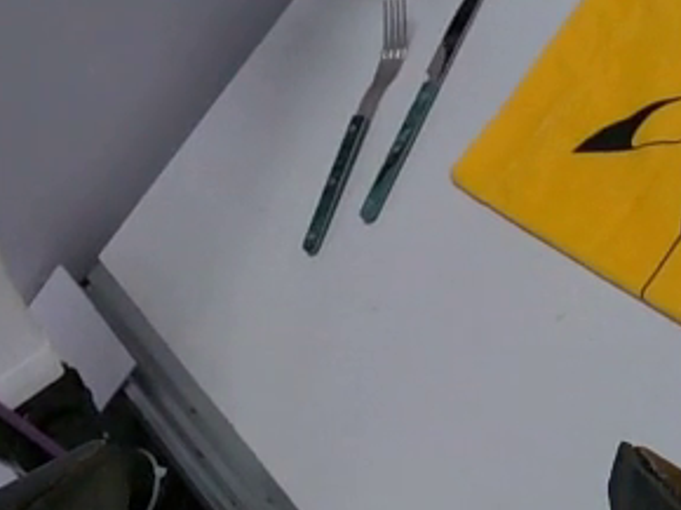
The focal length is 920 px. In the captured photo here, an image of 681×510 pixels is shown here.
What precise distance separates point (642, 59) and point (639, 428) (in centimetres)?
24.7

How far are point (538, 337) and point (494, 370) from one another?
0.112 feet

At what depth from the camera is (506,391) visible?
0.542 meters

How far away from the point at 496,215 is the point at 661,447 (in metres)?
0.203

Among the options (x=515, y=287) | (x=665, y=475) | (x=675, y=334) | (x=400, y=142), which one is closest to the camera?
(x=665, y=475)

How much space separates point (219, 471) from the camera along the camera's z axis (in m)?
0.660

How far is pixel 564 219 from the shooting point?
0.571 m

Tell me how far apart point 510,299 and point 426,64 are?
0.231 m

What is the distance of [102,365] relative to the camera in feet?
2.595

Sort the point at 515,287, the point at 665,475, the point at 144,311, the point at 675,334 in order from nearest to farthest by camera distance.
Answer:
the point at 665,475 < the point at 675,334 < the point at 515,287 < the point at 144,311

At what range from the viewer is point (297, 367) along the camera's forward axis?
0.660 metres

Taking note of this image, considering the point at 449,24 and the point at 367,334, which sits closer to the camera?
the point at 367,334

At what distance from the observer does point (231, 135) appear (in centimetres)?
84.2

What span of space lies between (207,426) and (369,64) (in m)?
0.316

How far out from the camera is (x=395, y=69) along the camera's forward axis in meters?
0.740

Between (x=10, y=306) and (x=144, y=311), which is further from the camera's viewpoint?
(x=144, y=311)

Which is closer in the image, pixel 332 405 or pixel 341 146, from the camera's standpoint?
pixel 332 405

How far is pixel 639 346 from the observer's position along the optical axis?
19.74 inches

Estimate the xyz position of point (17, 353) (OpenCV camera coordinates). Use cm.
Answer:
(-20.0, 6.2, 58.3)

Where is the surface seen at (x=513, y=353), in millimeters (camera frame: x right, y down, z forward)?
(105, 60, 552)

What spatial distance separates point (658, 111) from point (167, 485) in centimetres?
42.9

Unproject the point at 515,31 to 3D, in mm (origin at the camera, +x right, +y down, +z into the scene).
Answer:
(127, -159, 676)

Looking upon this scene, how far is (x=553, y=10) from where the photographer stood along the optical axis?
663 millimetres
